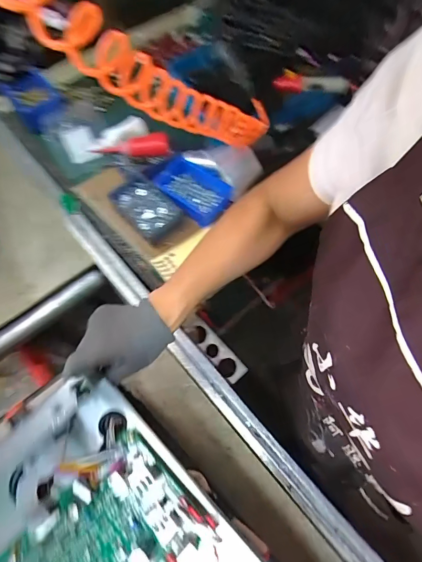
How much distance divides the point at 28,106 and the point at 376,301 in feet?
3.289

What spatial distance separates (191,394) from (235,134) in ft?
1.600

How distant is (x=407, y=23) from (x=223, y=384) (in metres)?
1.123

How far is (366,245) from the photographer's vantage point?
0.244 meters

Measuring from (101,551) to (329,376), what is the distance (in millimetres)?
253

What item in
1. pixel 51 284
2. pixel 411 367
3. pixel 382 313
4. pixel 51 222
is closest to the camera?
pixel 411 367

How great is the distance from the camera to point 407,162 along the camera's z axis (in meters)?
0.216

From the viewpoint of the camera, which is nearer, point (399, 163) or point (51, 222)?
point (399, 163)

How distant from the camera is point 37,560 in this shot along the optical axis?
1.012 feet

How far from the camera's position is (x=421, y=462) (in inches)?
8.67

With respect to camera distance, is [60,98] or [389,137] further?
[60,98]

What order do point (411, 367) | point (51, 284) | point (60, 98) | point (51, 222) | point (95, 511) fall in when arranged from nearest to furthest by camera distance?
1. point (411, 367)
2. point (95, 511)
3. point (51, 284)
4. point (51, 222)
5. point (60, 98)

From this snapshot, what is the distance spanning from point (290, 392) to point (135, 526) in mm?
890

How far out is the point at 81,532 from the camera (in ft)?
1.039

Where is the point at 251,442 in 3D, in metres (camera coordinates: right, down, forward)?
(0.070, 0.278, 0.604)

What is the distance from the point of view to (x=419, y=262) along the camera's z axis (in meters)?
0.213

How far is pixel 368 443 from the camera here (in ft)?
0.838

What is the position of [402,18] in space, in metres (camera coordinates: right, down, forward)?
(0.541, -0.740, 0.987)

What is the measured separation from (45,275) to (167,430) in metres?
0.401

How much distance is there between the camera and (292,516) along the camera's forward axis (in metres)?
0.558

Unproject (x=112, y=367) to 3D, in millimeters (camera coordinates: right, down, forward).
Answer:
(-107, 95, 382)

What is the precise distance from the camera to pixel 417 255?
214mm

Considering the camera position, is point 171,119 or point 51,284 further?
point 51,284
